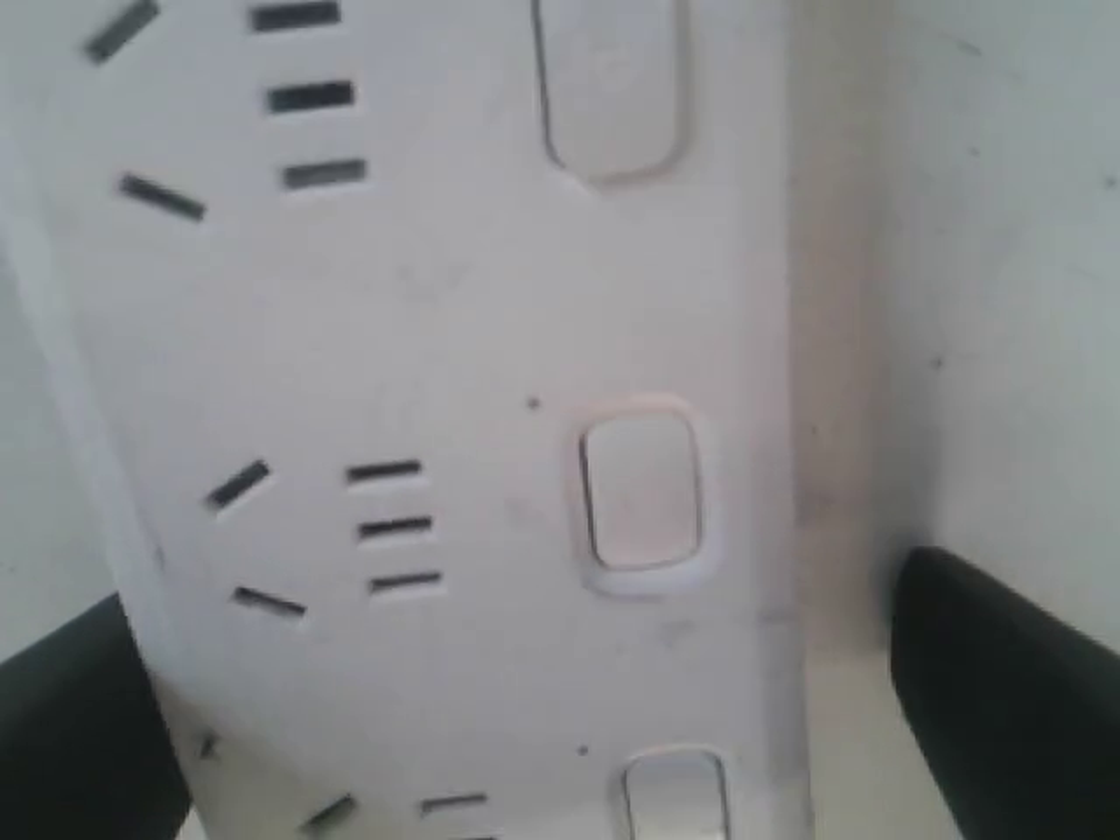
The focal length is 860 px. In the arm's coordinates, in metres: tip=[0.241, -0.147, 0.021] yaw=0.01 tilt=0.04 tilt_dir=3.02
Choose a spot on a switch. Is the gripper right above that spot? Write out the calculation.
Switch: pixel (643, 492)
Where the gripper would land: (568, 610)
Error right in the picture ~ 0.008 m
Error up in the picture ~ 0.031 m
Picture right, in the arm's axes = (cos(yaw), sin(yaw)) = (cos(0.01), sin(0.01)) = (1.000, 0.010)
Picture up, in the arm's axes = (-sin(yaw), cos(yaw)) = (-0.010, 1.000)
Move = error right * picture right + error up * picture up = 0.008 * (1.000, 0.010) + 0.031 * (-0.010, 1.000) = (0.008, 0.031) m
New position = tip + move = (0.241, -0.147) + (0.008, 0.031) = (0.249, -0.116) m
Length of the move = sqrt(0.008**2 + 0.031**2) = 0.032 m
Lined up (within 0.02 m)? 0.032 >= 0.02, so no
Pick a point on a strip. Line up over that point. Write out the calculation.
Strip: pixel (440, 350)
Where the gripper would land: (568, 610)
Error right in the picture ~ -0.012 m
Error up in the picture ~ 0.046 m
Picture right, in the arm's axes = (cos(yaw), sin(yaw)) = (cos(0.01), sin(0.01)) = (1.000, 0.010)
Picture up, in the arm's axes = (-sin(yaw), cos(yaw)) = (-0.010, 1.000)
Move = error right * picture right + error up * picture up = -0.012 * (1.000, 0.010) + 0.046 * (-0.010, 1.000) = (-0.012, 0.046) m
New position = tip + move = (0.241, -0.147) + (-0.012, 0.046) = (0.229, -0.101) m
Length of the move = sqrt((-0.012)**2 + 0.046**2) = 0.048 m
Lined up to begin with (within 0.02 m)? 0.048 >= 0.02, so no
